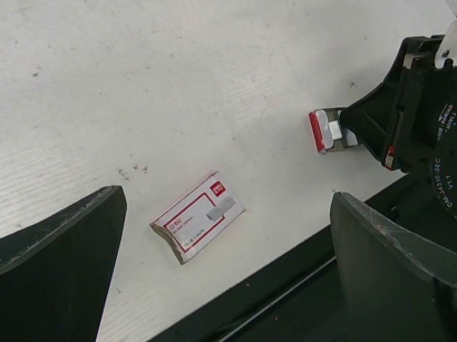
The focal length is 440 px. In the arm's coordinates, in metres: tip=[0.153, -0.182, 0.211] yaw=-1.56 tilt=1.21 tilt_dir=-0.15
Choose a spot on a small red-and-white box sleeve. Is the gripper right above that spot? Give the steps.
Small red-and-white box sleeve: at (198, 217)
Going straight down, the gripper lands at: (127, 242)
Gap right in the picture ≈ 0.050 m
Gap up in the picture ≈ 0.020 m
Picture right, in the arm's axes = (cos(yaw), sin(yaw)) = (cos(-1.56), sin(-1.56)) = (0.011, -1.000)
Picture up, in the arm's axes = (-sin(yaw), cos(yaw)) = (1.000, 0.011)
Move = gap right · picture right + gap up · picture up = 0.050 · (0.011, -1.000) + 0.020 · (1.000, 0.011) = (0.021, -0.050) m
Target = tip + move = (0.153, -0.182) + (0.021, -0.050) = (0.174, -0.232) m
Distance to move = √(0.021² + (-0.050)²) = 0.054 m
Lined up (within 0.02 m)? 0.054 ≥ 0.02, so no
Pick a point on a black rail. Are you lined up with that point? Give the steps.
Black rail: at (254, 306)
Going straight down, the gripper lands at: (127, 242)
Gap right in the picture ≈ 0.106 m
Gap up in the picture ≈ -0.046 m
Picture right, in the arm's axes = (cos(yaw), sin(yaw)) = (cos(-1.56), sin(-1.56)) = (0.011, -1.000)
Picture up, in the arm's axes = (-sin(yaw), cos(yaw)) = (1.000, 0.011)
Move = gap right · picture right + gap up · picture up = 0.106 · (0.011, -1.000) + (-0.046) · (1.000, 0.011) = (-0.045, -0.107) m
Target = tip + move = (0.153, -0.182) + (-0.045, -0.107) = (0.108, -0.289) m
Distance to move = √((-0.045)² + (-0.107)²) = 0.116 m
Lined up (within 0.02 m)? 0.116 ≥ 0.02, so no
